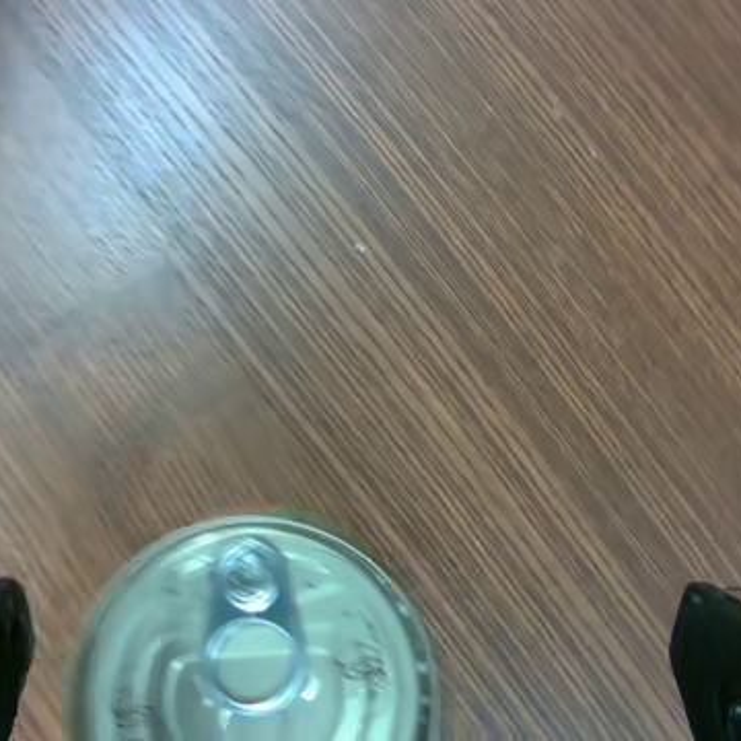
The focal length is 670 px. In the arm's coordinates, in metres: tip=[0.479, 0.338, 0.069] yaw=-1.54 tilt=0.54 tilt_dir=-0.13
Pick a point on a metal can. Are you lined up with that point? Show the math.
Metal can: pixel (256, 634)
Going straight down, the gripper lands at: (324, 536)
Gap right in the image ≈ -0.017 m
Gap up in the image ≈ -0.016 m
Image right, in the arm's axes = (cos(yaw), sin(yaw)) = (cos(-1.54), sin(-1.54)) = (0.031, -1.000)
Image up, in the arm's axes = (-sin(yaw), cos(yaw)) = (1.000, 0.031)
Move = gap right × image right + gap up × image up = -0.017 × (0.031, -1.000) + (-0.016) × (1.000, 0.031) = (-0.017, 0.017) m
Goal = tip + move = (0.479, 0.338) + (-0.017, 0.017) = (0.462, 0.355) m
Distance to move = √((-0.017)² + 0.017²) = 0.024 m
Lined up (within 0.02 m)? 0.024 ≥ 0.02, so no
